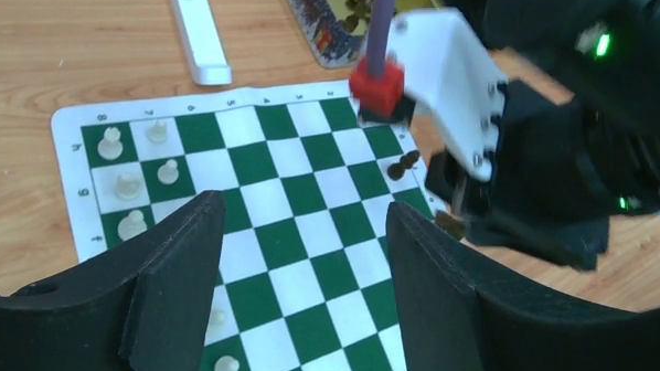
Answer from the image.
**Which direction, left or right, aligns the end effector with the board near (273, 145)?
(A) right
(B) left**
B

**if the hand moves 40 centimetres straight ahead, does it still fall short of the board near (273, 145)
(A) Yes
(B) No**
B

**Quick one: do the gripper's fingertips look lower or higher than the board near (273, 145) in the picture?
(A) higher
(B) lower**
B

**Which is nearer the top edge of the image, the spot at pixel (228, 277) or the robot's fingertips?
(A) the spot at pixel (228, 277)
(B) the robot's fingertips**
B

